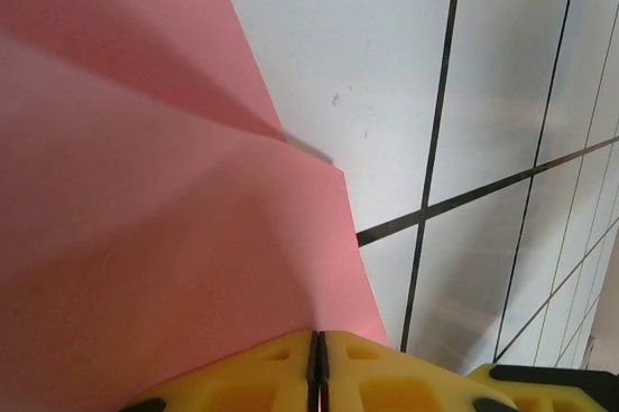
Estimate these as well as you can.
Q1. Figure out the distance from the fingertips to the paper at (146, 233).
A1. ~50 mm

